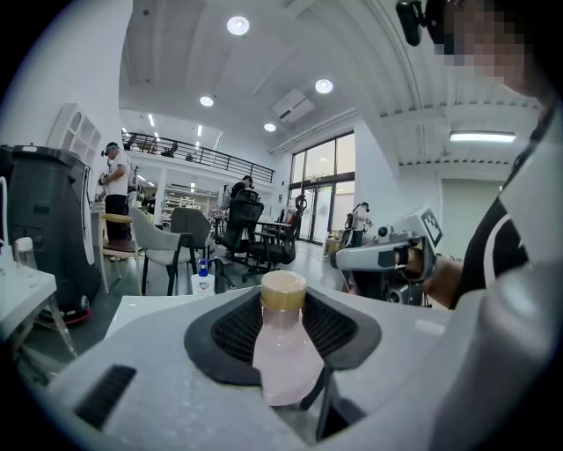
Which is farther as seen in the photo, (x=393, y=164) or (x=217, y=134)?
(x=217, y=134)

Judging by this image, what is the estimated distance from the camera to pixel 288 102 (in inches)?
154.55

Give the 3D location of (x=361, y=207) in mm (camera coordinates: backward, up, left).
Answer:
(-2881, 355, -1899)

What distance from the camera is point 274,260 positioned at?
1.45 meters

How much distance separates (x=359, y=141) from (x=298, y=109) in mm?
2614

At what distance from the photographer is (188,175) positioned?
4956 millimetres

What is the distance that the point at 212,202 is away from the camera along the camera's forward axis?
239.53 inches

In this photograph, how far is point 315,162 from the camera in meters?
5.56

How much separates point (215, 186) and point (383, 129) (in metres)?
6.50

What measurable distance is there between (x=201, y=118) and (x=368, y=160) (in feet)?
23.01

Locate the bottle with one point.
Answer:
(282, 348)

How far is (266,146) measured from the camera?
6873 millimetres

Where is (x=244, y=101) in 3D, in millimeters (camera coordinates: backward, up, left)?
(-4203, 4938, 1499)

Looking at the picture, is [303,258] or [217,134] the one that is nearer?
[303,258]

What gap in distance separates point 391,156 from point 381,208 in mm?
1437

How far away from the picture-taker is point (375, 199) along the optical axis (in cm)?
325.1

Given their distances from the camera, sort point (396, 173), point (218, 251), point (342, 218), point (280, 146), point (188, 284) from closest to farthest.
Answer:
1. point (188, 284)
2. point (218, 251)
3. point (396, 173)
4. point (342, 218)
5. point (280, 146)

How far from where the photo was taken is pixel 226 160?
5883mm
